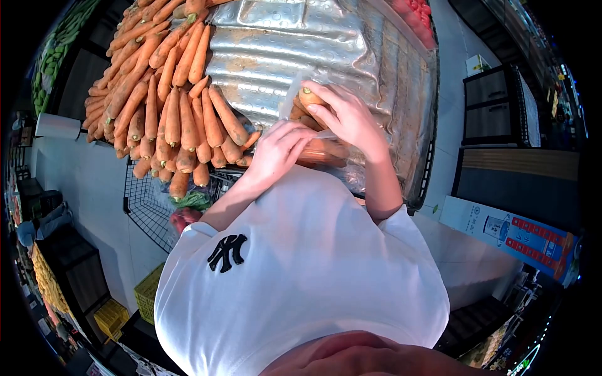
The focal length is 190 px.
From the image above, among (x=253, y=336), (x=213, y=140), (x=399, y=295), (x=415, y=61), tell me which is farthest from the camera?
(x=415, y=61)

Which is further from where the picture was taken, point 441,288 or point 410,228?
point 410,228

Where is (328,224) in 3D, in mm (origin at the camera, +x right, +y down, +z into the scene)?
(47, 60, 296)

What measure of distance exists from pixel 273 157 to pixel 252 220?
106mm

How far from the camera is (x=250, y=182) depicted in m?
0.339

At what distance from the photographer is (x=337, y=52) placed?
41.0cm

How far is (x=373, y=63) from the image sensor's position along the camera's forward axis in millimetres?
421

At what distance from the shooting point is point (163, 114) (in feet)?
1.345

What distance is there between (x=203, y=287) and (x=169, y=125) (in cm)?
40.6

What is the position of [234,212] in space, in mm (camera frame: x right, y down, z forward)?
(-125, 50, 359)

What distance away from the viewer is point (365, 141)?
0.984 feet

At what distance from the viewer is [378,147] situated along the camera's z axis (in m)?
0.305

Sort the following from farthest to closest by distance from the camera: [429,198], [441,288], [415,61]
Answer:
[429,198], [415,61], [441,288]

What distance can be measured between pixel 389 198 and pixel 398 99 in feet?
1.231

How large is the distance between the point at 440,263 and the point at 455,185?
1.124 m

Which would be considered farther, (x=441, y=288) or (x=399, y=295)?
(x=441, y=288)

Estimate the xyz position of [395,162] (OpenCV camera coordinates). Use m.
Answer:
(0.332, -0.080, 0.601)

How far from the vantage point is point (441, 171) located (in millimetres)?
1702

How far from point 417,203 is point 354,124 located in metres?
0.560

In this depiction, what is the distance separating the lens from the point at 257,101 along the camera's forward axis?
50.9 cm

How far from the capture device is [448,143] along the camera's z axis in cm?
167.1

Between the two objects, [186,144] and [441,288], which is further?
[186,144]

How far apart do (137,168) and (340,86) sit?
562mm
